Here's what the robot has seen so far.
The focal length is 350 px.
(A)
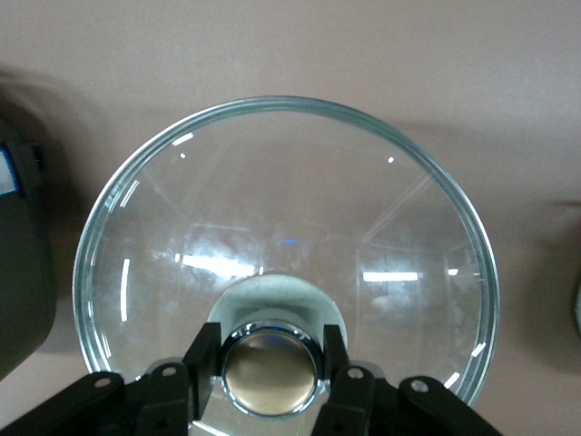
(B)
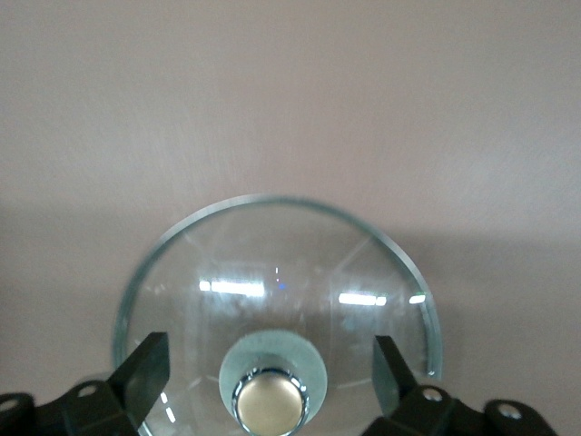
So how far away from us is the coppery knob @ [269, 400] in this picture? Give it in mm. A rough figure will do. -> The coppery knob @ [269, 400] has a depth from the camera of 195 mm.
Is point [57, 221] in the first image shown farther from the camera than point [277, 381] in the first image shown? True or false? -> true
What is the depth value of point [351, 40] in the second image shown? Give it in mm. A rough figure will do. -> The depth of point [351, 40] in the second image shown is 249 mm.
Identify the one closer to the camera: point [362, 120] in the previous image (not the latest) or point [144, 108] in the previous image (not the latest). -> When point [362, 120] in the previous image (not the latest) and point [144, 108] in the previous image (not the latest) are compared by distance to the camera, the closer is point [362, 120] in the previous image (not the latest).
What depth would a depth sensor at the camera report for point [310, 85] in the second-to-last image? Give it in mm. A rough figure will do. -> The distance between the lens and point [310, 85] in the second-to-last image is 395 mm.
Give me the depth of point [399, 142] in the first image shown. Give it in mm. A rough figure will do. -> The camera is separated from point [399, 142] in the first image shown by 186 mm.
